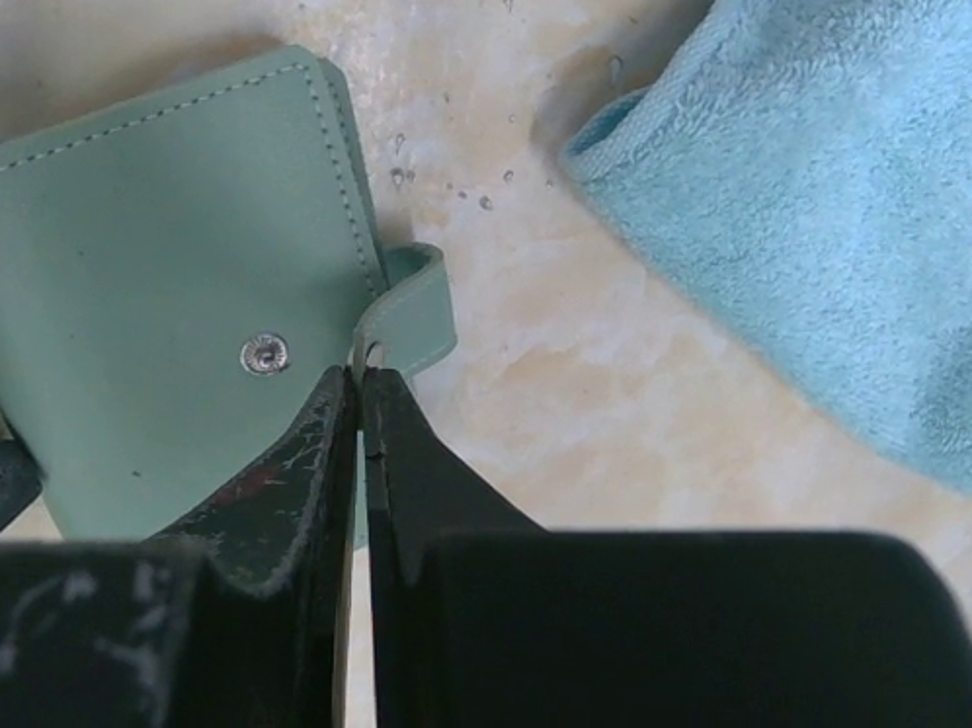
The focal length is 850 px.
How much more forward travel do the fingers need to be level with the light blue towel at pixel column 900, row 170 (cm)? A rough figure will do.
6 cm
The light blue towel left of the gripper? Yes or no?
No
